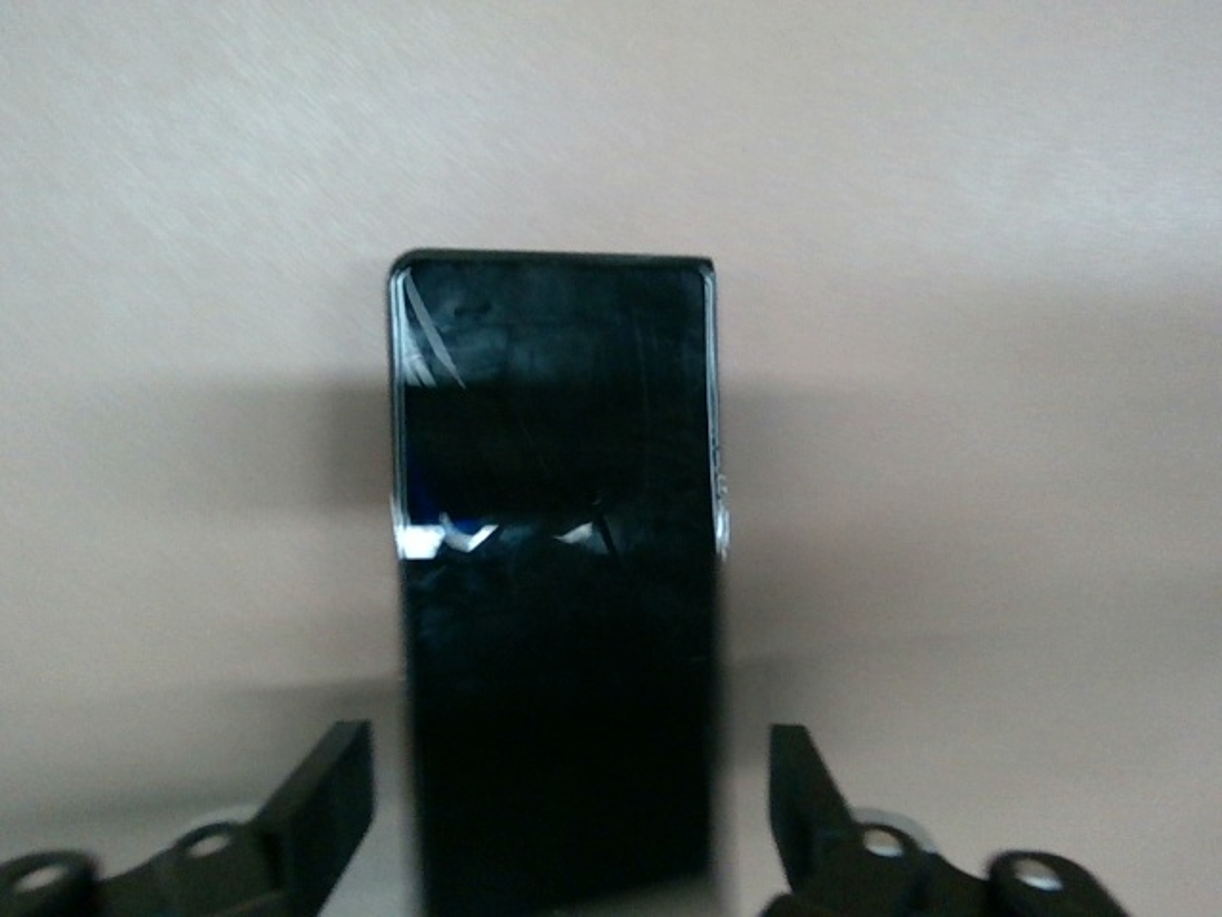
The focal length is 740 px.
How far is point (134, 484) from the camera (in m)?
0.158
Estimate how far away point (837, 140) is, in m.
0.178
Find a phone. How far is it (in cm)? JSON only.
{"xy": [562, 495], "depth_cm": 14.7}
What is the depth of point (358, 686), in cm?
18.0
